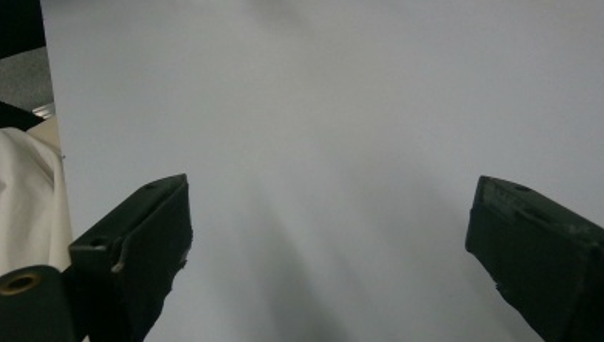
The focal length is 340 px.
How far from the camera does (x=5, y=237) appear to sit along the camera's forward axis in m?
0.205

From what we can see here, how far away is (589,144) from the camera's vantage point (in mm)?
178

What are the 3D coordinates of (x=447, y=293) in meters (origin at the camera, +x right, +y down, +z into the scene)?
(0.063, 0.053, 0.145)

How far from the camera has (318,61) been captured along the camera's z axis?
24.0 centimetres

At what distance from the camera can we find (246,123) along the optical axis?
0.214 metres

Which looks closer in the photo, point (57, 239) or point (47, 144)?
point (57, 239)

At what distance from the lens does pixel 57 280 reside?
58mm

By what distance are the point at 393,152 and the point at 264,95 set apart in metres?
0.094

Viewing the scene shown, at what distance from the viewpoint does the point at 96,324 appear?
0.061 metres

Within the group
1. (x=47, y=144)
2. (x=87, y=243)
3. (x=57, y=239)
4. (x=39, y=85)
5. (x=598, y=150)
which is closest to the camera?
(x=87, y=243)

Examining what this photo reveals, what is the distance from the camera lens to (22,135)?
0.304 m

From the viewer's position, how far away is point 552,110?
0.194m

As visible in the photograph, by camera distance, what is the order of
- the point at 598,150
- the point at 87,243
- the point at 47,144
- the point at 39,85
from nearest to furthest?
1. the point at 87,243
2. the point at 598,150
3. the point at 47,144
4. the point at 39,85

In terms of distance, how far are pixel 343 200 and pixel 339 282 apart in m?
0.042

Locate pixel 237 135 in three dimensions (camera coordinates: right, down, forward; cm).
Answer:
(-4.1, -2.2, 21.0)

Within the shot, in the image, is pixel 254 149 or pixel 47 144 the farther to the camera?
pixel 47 144

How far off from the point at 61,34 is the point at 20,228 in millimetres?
194

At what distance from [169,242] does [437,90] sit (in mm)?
191

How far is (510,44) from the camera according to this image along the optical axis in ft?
0.751

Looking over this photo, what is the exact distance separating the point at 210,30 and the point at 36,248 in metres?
0.204

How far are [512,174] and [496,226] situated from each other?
10.9 cm

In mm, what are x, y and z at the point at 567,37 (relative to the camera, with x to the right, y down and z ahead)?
(176, -88, 226)

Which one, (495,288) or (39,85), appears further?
(39,85)
